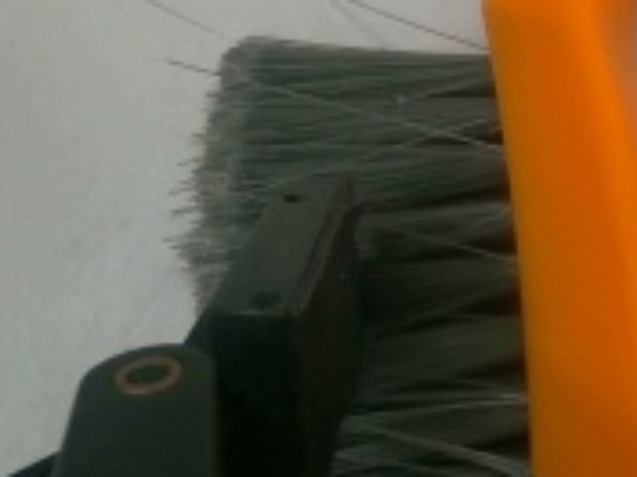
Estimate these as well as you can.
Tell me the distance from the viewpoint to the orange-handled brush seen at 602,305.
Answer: It's about 8.0 cm away.
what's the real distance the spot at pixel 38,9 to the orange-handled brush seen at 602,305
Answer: Somewhere around 14.8 cm.
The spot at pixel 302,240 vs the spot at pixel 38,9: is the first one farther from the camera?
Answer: Nope.
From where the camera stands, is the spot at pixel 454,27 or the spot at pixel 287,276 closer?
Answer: The spot at pixel 287,276, by the look of it.
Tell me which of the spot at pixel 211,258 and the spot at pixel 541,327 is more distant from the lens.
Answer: The spot at pixel 211,258 is farther.
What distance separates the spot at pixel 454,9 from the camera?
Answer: That's 14.7 cm.
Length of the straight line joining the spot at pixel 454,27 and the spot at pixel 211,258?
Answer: They're about 6.2 cm apart.
